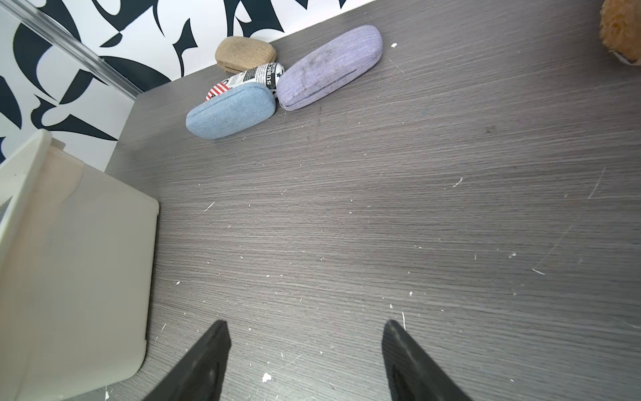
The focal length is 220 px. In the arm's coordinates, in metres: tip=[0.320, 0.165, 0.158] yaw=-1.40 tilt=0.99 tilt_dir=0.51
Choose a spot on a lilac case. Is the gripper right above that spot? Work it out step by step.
Lilac case: pixel (332, 65)
Going straight down, the gripper lands at: (378, 323)
Gap right in the image ≈ -0.017 m
Gap up in the image ≈ 0.290 m
Image right, in the arm's axes = (cos(yaw), sin(yaw)) = (cos(-1.40), sin(-1.40)) = (0.170, -0.985)
Image up, in the arm's axes = (-sin(yaw), cos(yaw)) = (0.985, 0.170)
Move = gap right * image right + gap up * image up = -0.017 * (0.170, -0.985) + 0.290 * (0.985, 0.170) = (0.283, 0.066) m
Target = tip + move = (0.320, 0.165) + (0.283, 0.066) = (0.603, 0.231) m
Length of the move = sqrt(0.283^2 + 0.066^2) = 0.291 m
Lined up (within 0.02 m)? 0.291 >= 0.02, so no
